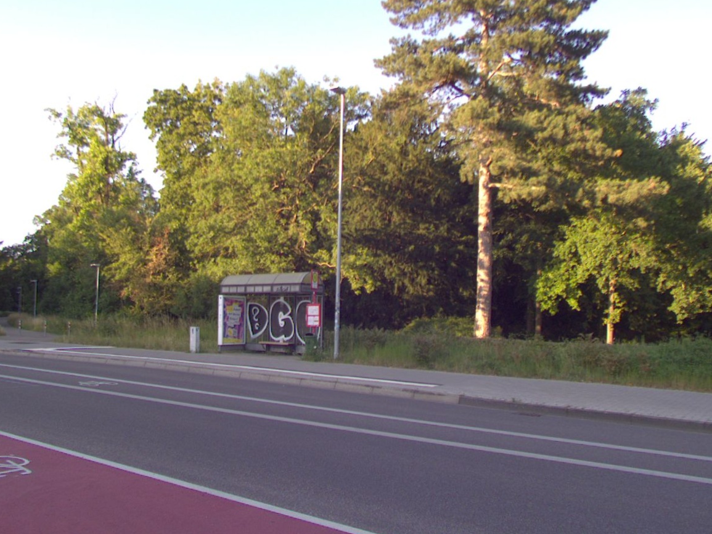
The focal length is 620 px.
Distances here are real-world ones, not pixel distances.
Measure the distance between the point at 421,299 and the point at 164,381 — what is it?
33.1 m

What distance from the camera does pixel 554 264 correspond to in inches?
1706

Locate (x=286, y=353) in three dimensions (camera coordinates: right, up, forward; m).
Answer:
(-2.58, -3.11, 22.65)

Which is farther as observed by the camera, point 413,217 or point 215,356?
point 413,217

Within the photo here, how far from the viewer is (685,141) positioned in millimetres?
41256

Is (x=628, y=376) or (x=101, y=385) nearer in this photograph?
(x=101, y=385)

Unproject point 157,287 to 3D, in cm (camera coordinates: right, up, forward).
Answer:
(-1189, -120, 3583)

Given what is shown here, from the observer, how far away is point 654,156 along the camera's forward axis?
4131 centimetres

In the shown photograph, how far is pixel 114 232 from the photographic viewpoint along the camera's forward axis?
3982 cm

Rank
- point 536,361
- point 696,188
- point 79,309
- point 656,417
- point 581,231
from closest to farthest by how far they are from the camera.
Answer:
point 656,417, point 536,361, point 696,188, point 581,231, point 79,309

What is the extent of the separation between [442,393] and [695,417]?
13.9 ft

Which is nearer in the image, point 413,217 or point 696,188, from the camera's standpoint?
point 696,188

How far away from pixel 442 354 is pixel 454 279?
2981 centimetres

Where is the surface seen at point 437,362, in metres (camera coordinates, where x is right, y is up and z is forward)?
(2.31, -2.68, 18.00)

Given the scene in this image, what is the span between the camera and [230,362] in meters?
18.9

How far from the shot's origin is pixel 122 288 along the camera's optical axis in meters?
36.9

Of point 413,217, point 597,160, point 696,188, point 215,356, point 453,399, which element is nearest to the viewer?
point 453,399

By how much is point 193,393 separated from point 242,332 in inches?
467

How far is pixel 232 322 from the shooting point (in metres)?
23.5

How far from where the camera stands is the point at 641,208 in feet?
116

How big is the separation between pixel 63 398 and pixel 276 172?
77.5 feet

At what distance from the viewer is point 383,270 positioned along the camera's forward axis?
47.4 meters

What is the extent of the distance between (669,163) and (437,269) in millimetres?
15646
